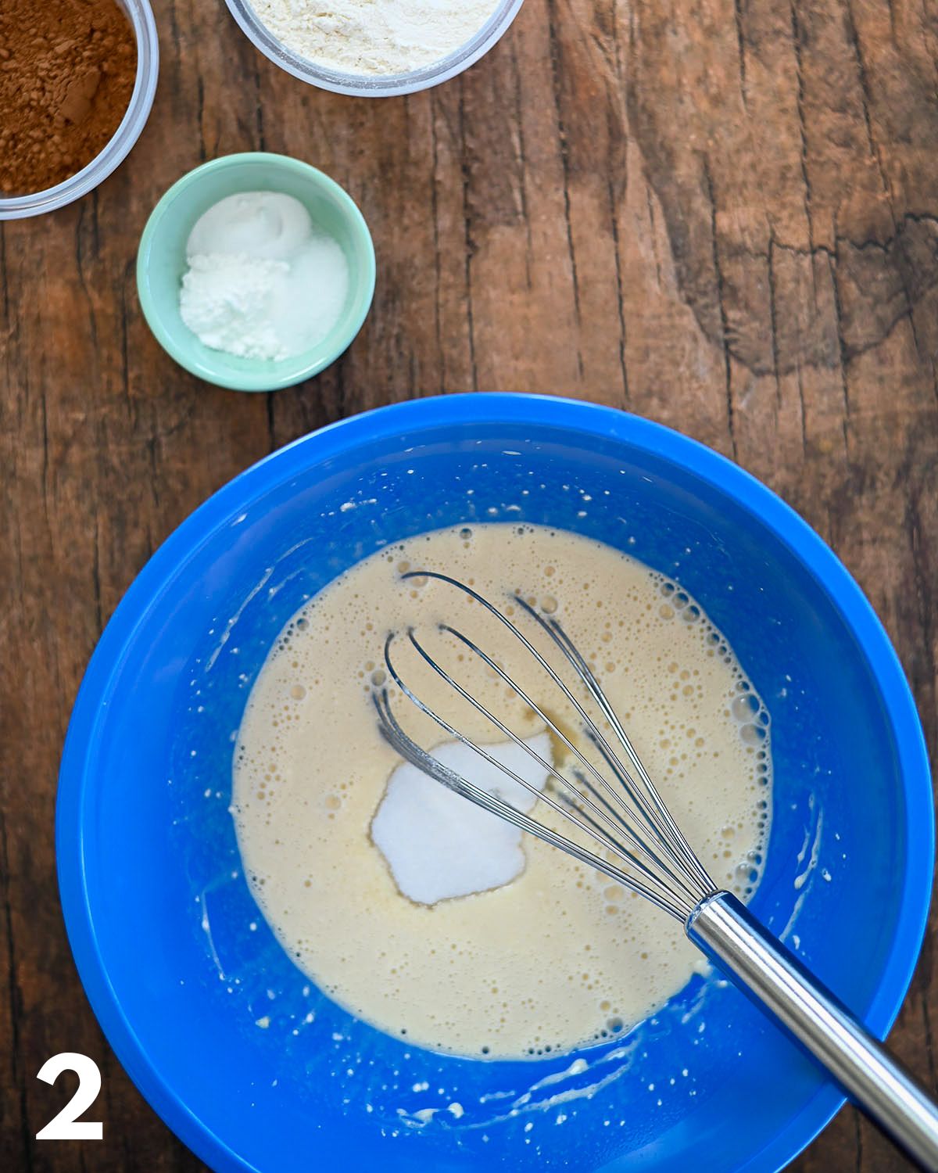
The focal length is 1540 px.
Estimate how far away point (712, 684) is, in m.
0.49
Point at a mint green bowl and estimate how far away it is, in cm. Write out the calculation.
Pixel: (173, 264)
Edge pixels: (156, 337), (344, 191)
Span in the image = √((344 - 156)² + (337 - 191)²) = 238 px
Actual span ≈ 7.1 cm
Distance = focal length · actual span / span in the image = 1540 · 7.1 / 238 = 45.9 cm
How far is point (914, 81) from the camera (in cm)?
48.3
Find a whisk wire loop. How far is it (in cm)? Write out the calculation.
Pixel: (591, 794)
Edge pixels: (403, 576), (701, 898)
Span in the image = √((701 - 403)² + (898 - 576)²) = 439 px
Actual span ≈ 13.7 cm
Distance = focal length · actual span / span in the image = 1540 · 13.7 / 439 = 48.1 cm
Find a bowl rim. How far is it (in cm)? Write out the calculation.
Pixel: (286, 365)
Edge pixels: (248, 391), (263, 152)
Span in the image = √((263 - 248)² + (391 - 152)²) = 239 px
Actual span ≈ 7.1 cm
Distance = focal length · actual span / span in the image = 1540 · 7.1 / 239 = 45.7 cm
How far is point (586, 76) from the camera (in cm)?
47.8
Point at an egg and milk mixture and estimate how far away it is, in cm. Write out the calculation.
Pixel: (518, 889)
Edge pixels: (340, 1002), (649, 570)
Span in the image = √((649 - 340)² + (1002 - 570)²) = 531 px
Actual span ≈ 16.9 cm
Distance = focal length · actual span / span in the image = 1540 · 16.9 / 531 = 49.0 cm
